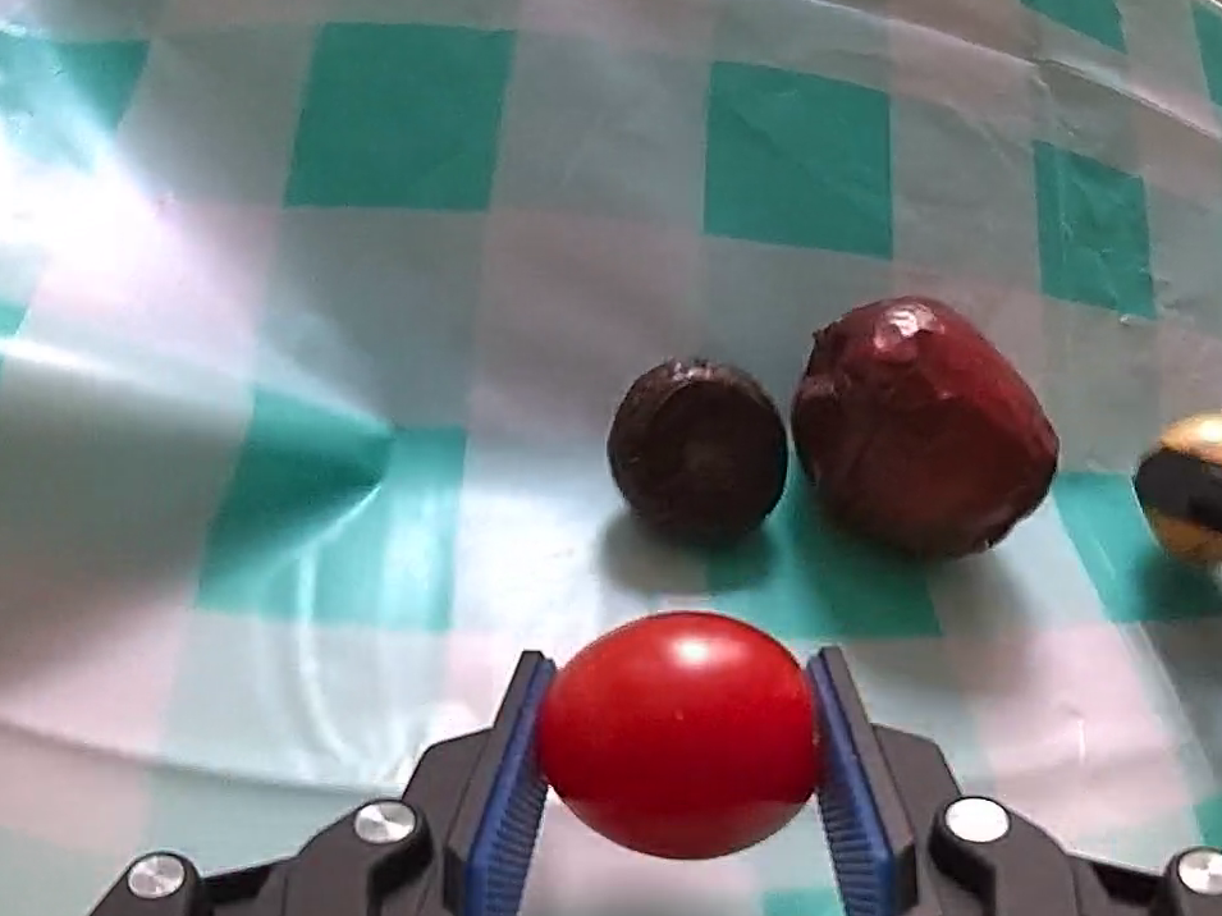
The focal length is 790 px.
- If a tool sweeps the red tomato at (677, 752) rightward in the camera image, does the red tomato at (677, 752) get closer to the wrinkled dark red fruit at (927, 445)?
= yes
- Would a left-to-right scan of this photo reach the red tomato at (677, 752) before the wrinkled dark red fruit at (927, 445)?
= yes
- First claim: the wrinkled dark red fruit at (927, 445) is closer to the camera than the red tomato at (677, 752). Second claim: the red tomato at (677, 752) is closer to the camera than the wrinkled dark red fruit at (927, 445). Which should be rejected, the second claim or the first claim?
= the first claim
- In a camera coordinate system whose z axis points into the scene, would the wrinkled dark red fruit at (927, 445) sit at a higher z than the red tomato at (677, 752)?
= yes
